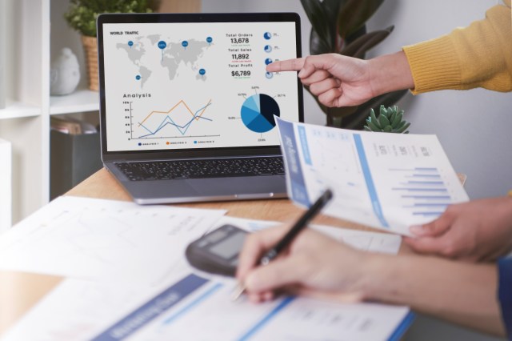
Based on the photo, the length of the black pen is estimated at 0.14 m.
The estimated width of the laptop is 0.30 m.
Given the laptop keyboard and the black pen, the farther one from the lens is the laptop keyboard.
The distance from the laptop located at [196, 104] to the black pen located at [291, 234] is 0.52 m.
